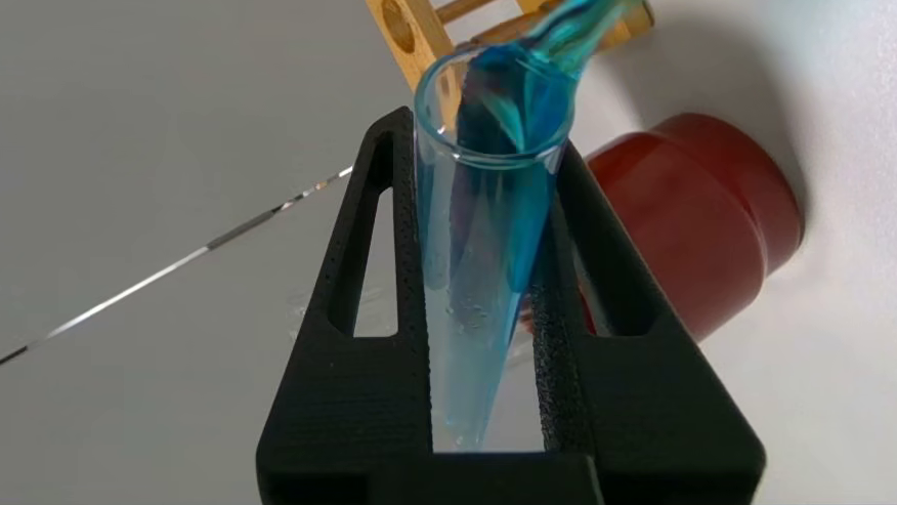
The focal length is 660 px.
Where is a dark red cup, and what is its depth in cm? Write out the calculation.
Pixel: (701, 199)
Edges: (657, 126), (758, 291)
Size in pixels = √((758 - 657)² + (291 - 126)²) = 193 px
Real size ≈ 6.7 cm
Distance from the camera = focal length × real size / size in pixels = 660 × 6.7 / 193 = 22.9 cm
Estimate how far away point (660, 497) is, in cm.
6.5
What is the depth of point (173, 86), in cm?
41.3
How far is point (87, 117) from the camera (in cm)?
40.1
